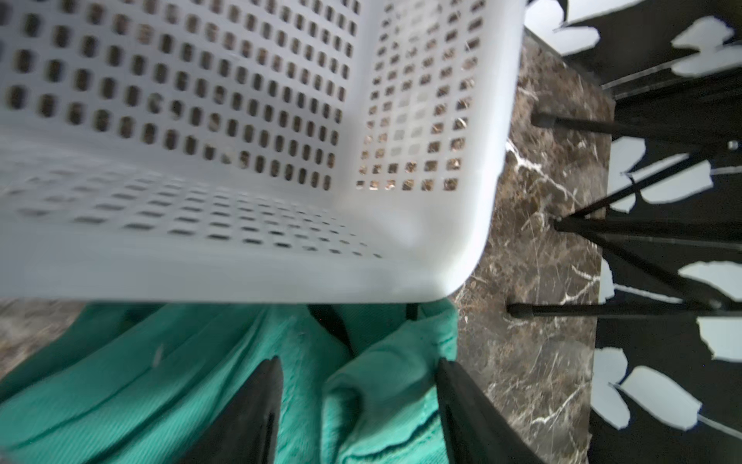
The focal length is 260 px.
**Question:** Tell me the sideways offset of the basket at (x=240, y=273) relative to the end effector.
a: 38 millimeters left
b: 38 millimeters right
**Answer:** a

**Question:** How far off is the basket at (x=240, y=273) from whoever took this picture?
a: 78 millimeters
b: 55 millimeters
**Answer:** a

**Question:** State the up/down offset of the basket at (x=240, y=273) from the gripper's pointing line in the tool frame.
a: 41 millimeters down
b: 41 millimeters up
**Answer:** b

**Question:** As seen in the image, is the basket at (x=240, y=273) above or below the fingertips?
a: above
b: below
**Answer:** a

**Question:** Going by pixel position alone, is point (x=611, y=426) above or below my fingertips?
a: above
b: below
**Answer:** b

